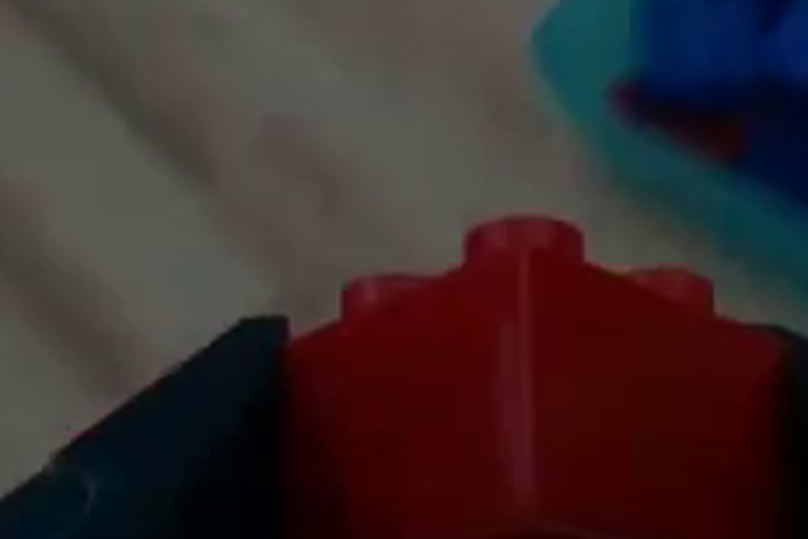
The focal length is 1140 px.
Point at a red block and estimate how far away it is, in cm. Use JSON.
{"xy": [533, 397], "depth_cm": 7.7}
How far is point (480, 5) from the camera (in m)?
0.40
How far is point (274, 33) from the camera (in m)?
0.41
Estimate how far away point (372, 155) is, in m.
0.38
